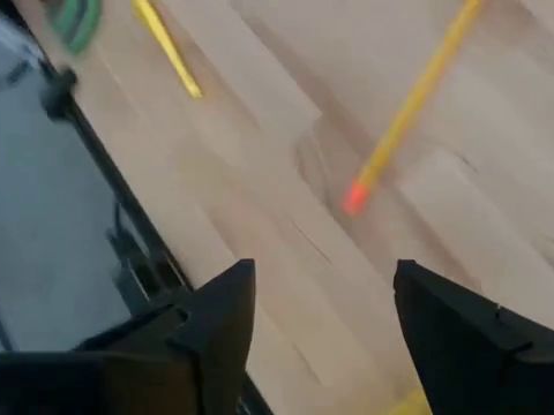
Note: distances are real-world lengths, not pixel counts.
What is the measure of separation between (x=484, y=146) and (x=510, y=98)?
34 mm

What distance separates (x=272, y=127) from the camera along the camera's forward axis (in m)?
0.314

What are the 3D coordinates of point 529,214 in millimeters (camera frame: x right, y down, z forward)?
(162, 5, 232)

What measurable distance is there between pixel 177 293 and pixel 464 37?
0.300 metres

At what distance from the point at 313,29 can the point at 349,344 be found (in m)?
0.249

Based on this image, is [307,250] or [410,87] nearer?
[410,87]

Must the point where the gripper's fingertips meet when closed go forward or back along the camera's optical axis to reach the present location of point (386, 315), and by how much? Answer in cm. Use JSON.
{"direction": "forward", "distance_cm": 16.4}

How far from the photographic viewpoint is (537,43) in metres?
0.229

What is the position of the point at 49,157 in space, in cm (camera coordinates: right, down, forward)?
(-93.4, -20.6, 157.0)

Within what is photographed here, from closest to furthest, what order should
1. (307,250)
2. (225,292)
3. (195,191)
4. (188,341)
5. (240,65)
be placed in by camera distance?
(188,341), (225,292), (307,250), (240,65), (195,191)

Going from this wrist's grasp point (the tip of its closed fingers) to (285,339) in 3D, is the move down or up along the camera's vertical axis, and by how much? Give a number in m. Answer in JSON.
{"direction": "down", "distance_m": 0.090}

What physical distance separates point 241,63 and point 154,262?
191mm

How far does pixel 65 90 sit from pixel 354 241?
1.187ft

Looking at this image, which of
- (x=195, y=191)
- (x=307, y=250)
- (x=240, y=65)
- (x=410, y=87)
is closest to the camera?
(x=410, y=87)

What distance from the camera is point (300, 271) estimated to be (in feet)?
0.997

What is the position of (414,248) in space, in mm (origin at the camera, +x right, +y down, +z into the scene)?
(99, 29, 264)

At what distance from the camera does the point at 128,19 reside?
0.388m

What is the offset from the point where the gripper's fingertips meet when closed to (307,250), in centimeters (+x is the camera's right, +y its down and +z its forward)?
(1.0, 1.5, 19.3)

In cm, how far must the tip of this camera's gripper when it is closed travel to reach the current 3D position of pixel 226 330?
4.3

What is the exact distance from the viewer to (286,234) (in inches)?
12.17

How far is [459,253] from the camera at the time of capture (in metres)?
0.250

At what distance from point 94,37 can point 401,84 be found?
335mm

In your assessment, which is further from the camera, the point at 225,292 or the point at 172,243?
the point at 172,243

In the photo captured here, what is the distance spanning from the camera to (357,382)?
0.927ft

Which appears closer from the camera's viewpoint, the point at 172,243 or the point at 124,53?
the point at 172,243

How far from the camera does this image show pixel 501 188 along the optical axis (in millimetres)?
239

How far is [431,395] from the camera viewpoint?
0.084 meters
